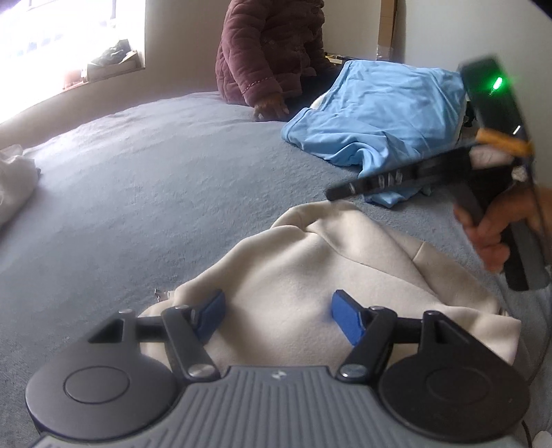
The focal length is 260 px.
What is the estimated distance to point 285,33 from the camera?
64.1 centimetres

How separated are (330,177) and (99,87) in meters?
1.473

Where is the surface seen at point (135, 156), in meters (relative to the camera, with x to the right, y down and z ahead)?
(-0.270, -0.143, 0.407)

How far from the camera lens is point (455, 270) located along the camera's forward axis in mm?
186

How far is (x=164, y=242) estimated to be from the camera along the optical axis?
0.806 feet

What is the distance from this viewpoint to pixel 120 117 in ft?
2.174

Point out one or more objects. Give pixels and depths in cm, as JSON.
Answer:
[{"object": "grey-blue bed cover", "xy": [138, 179], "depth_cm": 34.1}, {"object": "maroon quilted coat", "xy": [269, 48], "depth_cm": 63.5}, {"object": "light blue garment", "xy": [383, 110], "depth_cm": 39.5}, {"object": "cream garment", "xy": [304, 276], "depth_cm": 16.3}]

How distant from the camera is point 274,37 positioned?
63.2 centimetres

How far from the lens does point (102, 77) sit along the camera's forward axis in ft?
3.406

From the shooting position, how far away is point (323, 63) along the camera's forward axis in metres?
0.852

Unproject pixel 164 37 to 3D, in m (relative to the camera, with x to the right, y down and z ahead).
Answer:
(-0.717, -1.211, 1.117)

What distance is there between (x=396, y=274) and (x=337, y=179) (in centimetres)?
23.7

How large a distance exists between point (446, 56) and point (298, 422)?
172.0cm

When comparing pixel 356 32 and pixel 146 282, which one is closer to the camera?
pixel 146 282

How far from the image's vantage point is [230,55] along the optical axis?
59.2 centimetres

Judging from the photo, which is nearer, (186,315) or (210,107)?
(186,315)

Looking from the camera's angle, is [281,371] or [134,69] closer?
[281,371]

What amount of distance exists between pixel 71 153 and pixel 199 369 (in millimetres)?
654
